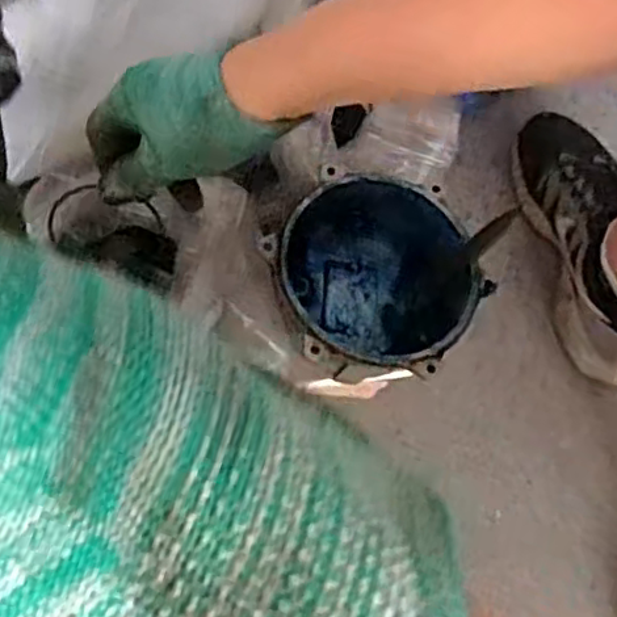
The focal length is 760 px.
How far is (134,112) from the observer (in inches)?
16.80

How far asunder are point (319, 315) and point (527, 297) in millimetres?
284

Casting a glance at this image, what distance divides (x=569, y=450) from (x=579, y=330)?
115 mm

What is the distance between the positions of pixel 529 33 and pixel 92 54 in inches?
10.92

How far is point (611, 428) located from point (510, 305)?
0.484ft

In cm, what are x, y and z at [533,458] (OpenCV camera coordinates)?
(20.9, 14.1, 77.2)

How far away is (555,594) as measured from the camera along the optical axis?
72.3cm

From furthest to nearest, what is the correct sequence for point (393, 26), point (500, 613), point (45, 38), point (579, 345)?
point (579, 345) > point (500, 613) > point (45, 38) > point (393, 26)

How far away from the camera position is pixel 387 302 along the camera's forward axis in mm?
636

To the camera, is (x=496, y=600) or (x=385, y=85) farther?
(x=496, y=600)

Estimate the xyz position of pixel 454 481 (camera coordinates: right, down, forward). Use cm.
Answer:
(13.4, 16.1, 75.5)

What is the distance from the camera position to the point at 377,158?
2.010 ft

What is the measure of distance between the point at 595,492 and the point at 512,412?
0.328 feet

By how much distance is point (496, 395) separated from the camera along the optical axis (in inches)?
30.80

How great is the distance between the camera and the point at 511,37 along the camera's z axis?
1.170 ft

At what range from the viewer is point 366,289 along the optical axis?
2.092 ft

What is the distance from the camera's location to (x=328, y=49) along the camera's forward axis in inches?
14.72

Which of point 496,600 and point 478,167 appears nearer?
point 496,600

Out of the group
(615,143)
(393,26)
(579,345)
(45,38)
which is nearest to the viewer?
(393,26)

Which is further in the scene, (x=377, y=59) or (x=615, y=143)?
(x=615, y=143)

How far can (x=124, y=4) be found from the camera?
0.503 m

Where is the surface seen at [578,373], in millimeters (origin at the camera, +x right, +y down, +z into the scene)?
(258, 61, 792)

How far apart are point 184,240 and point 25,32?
177mm
